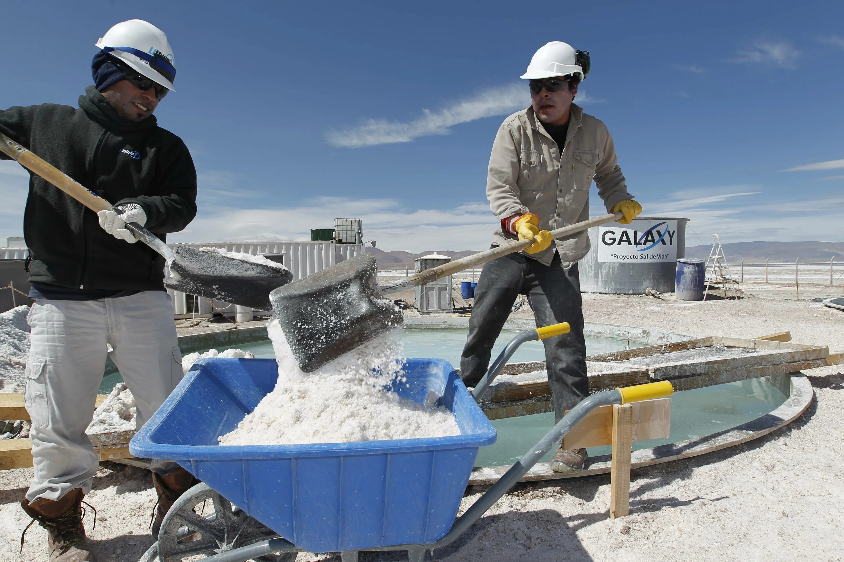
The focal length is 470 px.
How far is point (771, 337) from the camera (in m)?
4.109
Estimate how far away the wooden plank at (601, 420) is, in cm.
172.2
